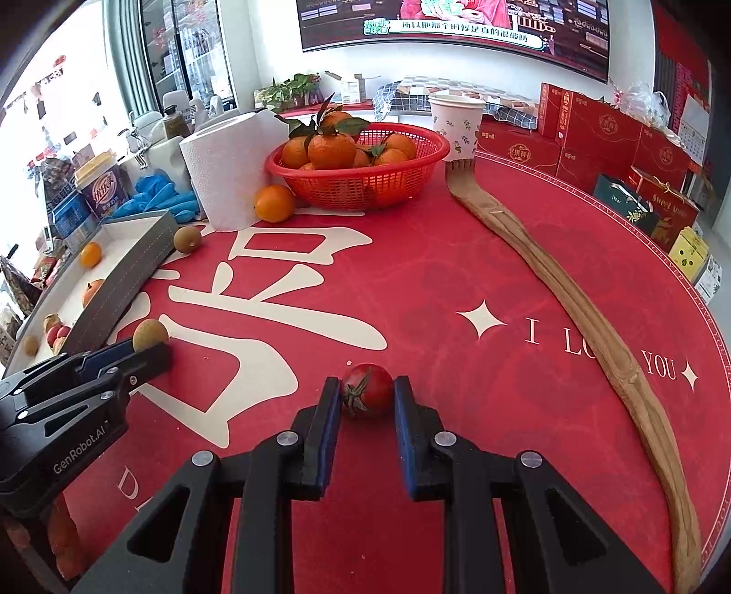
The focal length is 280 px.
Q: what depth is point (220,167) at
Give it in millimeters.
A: 189
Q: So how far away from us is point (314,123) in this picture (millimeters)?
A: 216
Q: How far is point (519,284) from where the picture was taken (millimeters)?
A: 167
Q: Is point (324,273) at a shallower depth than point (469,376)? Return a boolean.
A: false
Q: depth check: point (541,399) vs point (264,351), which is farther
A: point (264,351)
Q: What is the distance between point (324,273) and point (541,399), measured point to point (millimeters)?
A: 152
